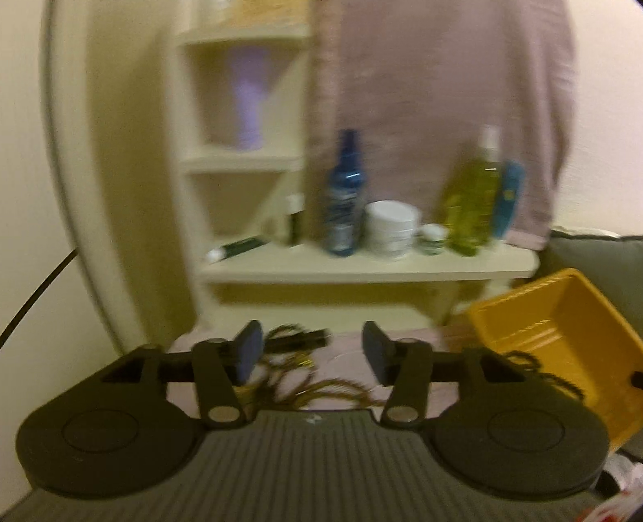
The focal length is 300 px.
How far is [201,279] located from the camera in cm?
32.2

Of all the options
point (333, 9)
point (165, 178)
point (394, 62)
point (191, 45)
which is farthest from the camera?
point (165, 178)

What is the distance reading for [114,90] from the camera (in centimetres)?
27.3

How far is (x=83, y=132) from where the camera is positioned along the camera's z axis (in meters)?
0.268

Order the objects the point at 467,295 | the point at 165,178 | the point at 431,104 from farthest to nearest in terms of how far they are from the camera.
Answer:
the point at 467,295
the point at 165,178
the point at 431,104

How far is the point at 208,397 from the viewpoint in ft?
0.213

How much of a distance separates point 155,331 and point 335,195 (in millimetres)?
407

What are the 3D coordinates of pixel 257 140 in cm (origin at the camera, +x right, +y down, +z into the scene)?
(-6.4, -12.1, 28.4)

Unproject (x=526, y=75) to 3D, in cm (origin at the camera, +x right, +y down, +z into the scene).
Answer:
(27.8, -24.5, 28.0)

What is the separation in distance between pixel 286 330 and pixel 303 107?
274 millimetres

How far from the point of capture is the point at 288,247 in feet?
1.202

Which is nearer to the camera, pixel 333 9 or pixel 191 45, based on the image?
pixel 191 45

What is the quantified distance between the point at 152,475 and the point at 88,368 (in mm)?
471

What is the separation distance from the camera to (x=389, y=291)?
465mm

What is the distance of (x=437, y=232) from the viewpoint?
370mm

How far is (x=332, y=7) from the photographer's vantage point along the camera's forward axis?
0.242m

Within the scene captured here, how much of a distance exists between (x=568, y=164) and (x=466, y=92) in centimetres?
30.7

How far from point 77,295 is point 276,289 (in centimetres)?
30.9

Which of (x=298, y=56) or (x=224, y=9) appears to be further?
(x=298, y=56)

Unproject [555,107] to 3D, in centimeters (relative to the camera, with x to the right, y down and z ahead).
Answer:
(35.1, -22.4, 30.7)

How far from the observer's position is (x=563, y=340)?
33.4 cm

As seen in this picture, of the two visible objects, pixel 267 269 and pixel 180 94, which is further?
pixel 267 269

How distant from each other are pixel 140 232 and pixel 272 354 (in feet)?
0.840
